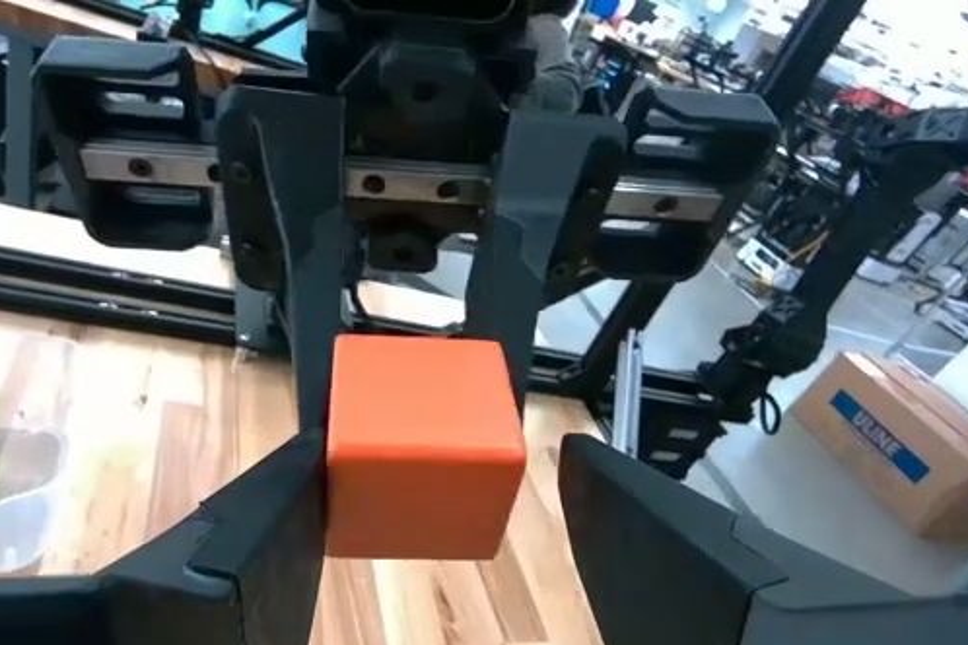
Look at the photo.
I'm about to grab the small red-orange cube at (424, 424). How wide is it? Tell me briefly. Around 1.3 inches, I'd say.
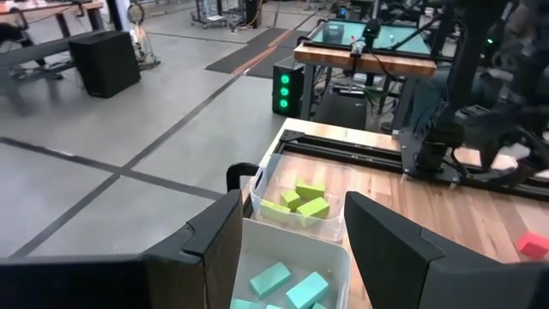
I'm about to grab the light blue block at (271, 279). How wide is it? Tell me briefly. Around 1.4 inches, I'd say.
